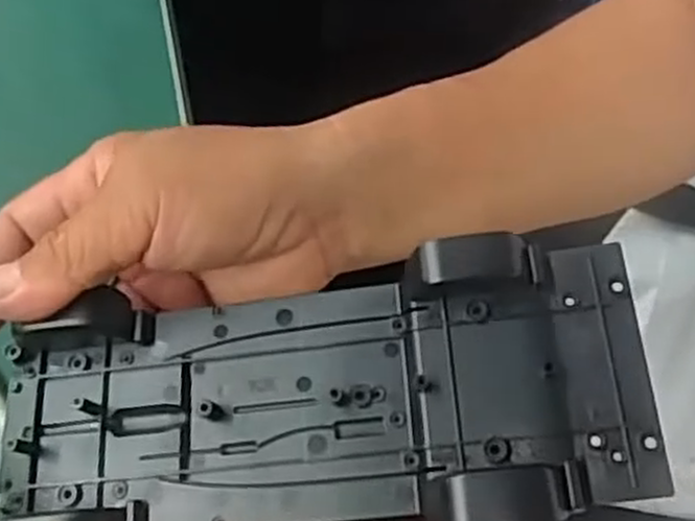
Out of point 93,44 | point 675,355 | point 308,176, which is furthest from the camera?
point 675,355

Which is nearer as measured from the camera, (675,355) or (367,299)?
(367,299)

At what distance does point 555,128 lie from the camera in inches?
11.79

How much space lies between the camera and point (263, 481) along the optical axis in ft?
0.795

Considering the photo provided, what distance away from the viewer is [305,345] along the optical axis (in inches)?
10.04

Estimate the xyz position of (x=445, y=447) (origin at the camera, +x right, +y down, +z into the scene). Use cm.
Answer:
(2.8, 5.2, 23.1)

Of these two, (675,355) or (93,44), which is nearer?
(93,44)

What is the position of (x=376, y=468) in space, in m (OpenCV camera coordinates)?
(0.009, 0.059, 0.237)

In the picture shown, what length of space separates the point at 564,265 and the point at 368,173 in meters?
0.070

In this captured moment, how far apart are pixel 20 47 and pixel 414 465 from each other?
271 mm

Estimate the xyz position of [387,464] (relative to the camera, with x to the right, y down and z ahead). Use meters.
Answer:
(0.012, 0.058, 0.237)

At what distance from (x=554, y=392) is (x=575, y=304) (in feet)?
0.086

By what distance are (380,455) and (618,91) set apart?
6.50 inches

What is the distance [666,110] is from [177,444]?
218 mm

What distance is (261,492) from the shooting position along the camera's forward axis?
0.791 feet

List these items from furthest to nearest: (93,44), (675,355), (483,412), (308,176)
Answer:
(675,355), (93,44), (308,176), (483,412)

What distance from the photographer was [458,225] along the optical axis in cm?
29.9

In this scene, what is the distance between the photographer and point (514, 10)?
3.915ft

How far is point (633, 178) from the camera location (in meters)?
0.332

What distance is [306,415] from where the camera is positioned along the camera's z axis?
0.810 feet

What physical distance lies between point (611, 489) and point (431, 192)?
11.5cm

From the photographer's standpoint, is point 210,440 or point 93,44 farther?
point 93,44

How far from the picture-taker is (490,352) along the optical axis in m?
0.239
